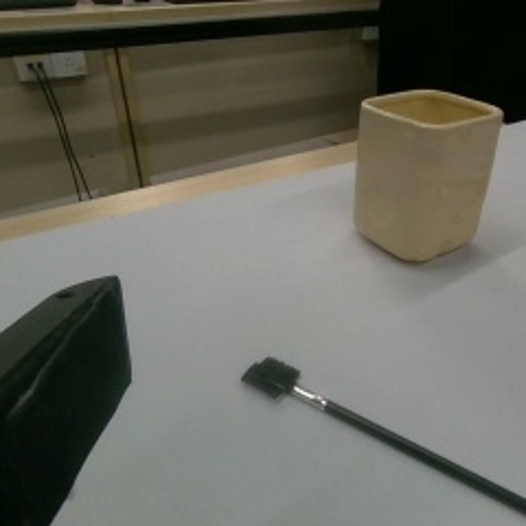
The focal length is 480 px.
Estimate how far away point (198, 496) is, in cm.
20.6
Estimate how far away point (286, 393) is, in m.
0.254
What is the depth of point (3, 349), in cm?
6.6
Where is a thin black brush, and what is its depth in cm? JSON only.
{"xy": [393, 435], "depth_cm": 22.9}
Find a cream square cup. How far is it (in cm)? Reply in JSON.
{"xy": [426, 169], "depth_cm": 31.2}
